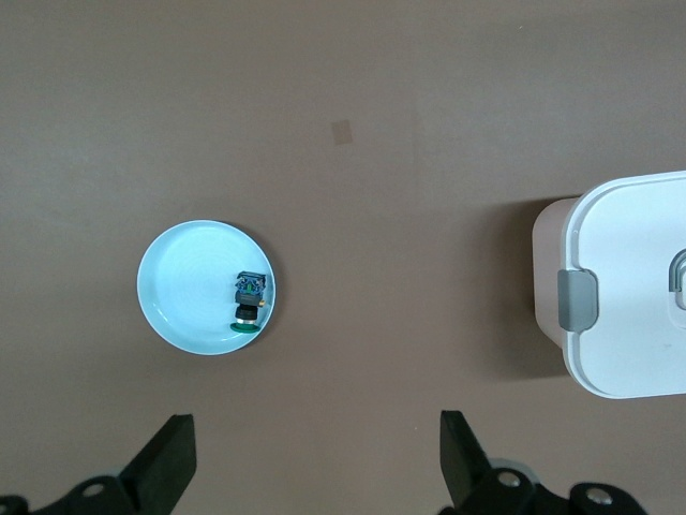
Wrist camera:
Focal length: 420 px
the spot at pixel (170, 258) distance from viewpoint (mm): 566
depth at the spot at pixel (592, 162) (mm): 556
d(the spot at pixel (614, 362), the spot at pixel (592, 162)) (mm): 270
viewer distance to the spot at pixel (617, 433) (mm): 619
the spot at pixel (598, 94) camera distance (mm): 542
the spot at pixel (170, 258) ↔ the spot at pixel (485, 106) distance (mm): 467
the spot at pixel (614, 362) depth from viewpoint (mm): 443
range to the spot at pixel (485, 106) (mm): 543
